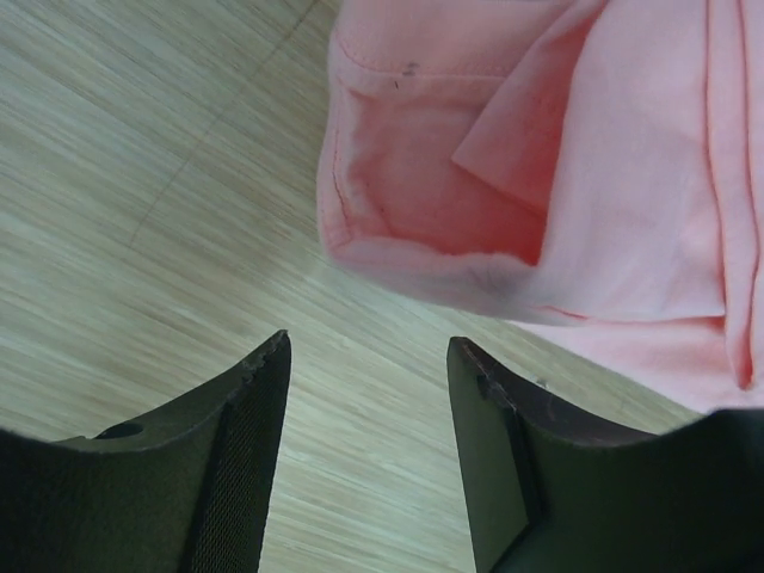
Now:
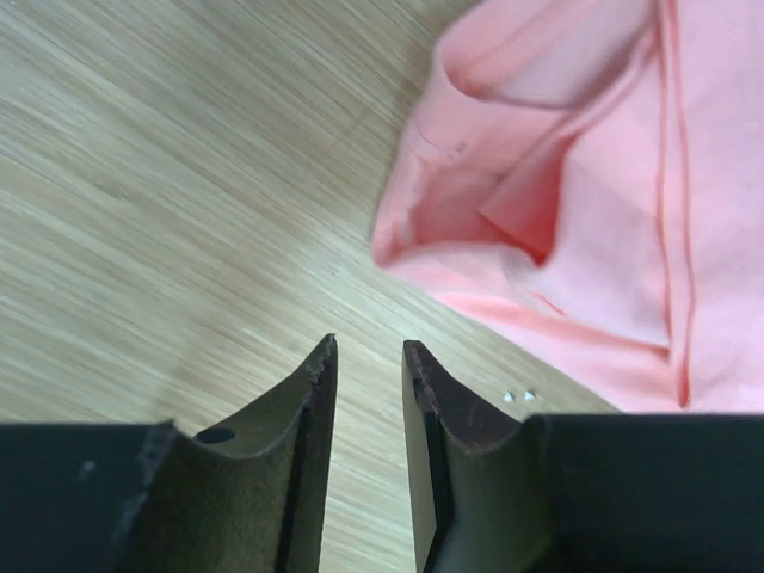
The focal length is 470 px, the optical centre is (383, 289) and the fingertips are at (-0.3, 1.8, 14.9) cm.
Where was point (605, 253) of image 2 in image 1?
[628, 208]
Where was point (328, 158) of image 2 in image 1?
[266, 75]
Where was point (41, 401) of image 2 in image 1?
out of view
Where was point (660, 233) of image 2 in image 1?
[708, 163]
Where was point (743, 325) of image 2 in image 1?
out of view
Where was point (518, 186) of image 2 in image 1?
[502, 118]
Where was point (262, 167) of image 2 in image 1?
[172, 89]
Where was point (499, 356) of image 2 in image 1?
[502, 340]
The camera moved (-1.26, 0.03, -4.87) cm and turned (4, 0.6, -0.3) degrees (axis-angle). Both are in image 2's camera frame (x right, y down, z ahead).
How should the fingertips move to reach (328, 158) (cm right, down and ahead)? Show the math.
Same point in image 1: (266, 75)
Lens distortion: small
Corrected for the turn = (266, 75) rotated by (-4, -0.6, 0.3) degrees = (265, 112)
Parallax in x = 265 − 328 = -63 px
Pixels from centre = 265 − 383 = -118 px
Depth = (focal length × move right − pixels from centre × move ahead) / parallax = (470 × (-1.26) − (-118) × (-4.87)) / (-63) = (-592.2 − 574.66) / (-63) = -1166.86 / (-63) = 18.5 cm
Right of the camera = (x − centre x) × depth / focal length = (328 − 383) × 18.5 / 470 = -2.2 cm
Down from the camera = (y − centre y) × depth / focal length = (158 − 289) × 18.5 / 470 = -5.2 cm
From the fingertips = (right, down, depth) − fingertips = (-2.2, -5.2, 18.5) − (-0.3, 1.8, 14.9) = (-1.9, -7.0, 3.6) cm
Would closing now pinch that exact spot? no
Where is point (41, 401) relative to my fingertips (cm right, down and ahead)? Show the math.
Same point in image 1: out of view, so can't triangulate
Depth ≈ 23.3 cm
Right of the camera ≈ -17.2 cm
Down from the camera ≈ 5.7 cm
From the fingertips = (right, down, depth) − fingertips = (-17.2, 5.7, 23.3) − (-0.3, 1.8, 14.9) = (-16.9, 3.9, 8.4) cm
Would closing now pinch that exact spot? no
